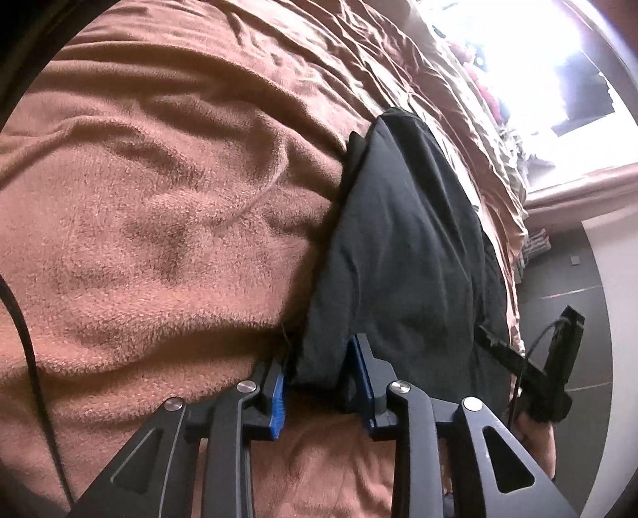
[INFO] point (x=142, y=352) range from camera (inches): 2.7
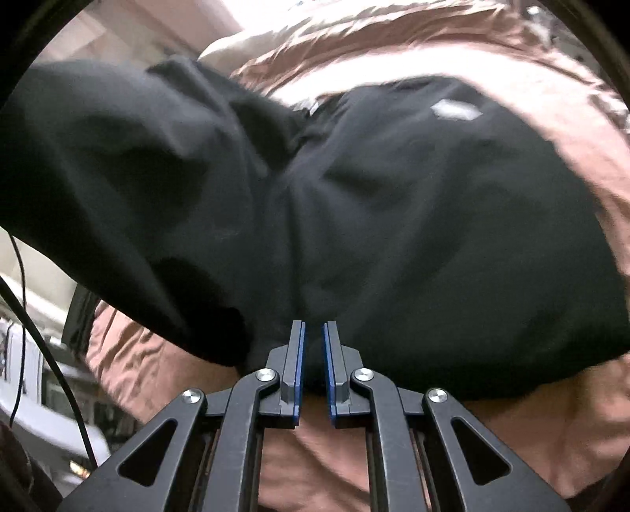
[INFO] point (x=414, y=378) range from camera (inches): 4.2
